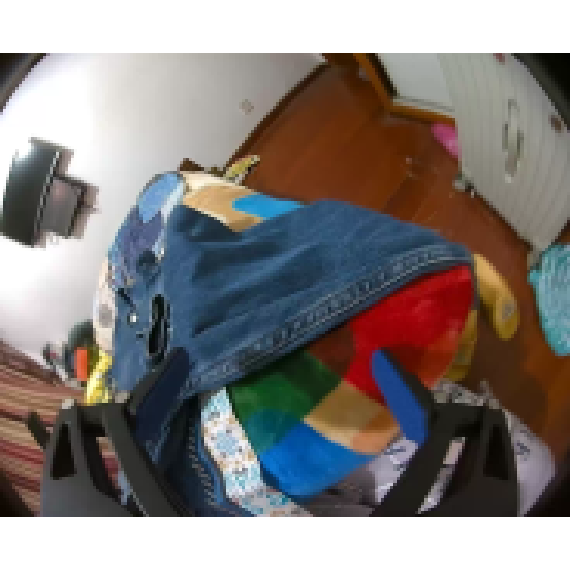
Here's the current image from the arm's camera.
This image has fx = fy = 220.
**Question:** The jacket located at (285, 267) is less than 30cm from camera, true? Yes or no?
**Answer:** Yes

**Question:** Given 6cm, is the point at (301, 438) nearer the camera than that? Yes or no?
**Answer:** No

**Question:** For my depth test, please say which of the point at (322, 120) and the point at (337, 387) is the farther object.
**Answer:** The point at (322, 120) is deeper.

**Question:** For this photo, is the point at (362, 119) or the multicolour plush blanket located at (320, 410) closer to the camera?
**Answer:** The multicolour plush blanket located at (320, 410), I think.

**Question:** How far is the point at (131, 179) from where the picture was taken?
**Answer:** 111.6cm.

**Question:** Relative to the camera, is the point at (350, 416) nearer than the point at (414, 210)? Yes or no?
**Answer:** Yes

